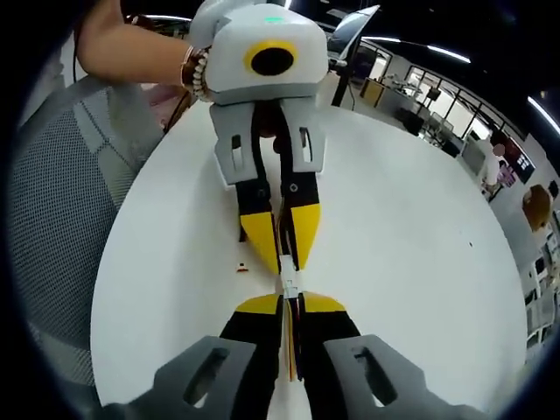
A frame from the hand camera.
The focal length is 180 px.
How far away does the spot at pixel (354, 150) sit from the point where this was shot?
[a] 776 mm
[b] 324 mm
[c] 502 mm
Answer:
b
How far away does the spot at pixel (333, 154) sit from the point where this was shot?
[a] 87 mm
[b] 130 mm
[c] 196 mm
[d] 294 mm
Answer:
d
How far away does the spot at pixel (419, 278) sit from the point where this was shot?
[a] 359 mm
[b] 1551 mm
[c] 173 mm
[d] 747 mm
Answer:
c
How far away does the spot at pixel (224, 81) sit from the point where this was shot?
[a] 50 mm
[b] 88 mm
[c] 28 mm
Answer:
b
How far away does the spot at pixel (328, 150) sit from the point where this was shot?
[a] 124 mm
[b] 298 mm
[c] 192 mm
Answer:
b
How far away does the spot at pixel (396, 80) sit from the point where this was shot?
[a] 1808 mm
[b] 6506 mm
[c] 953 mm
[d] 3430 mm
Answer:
d
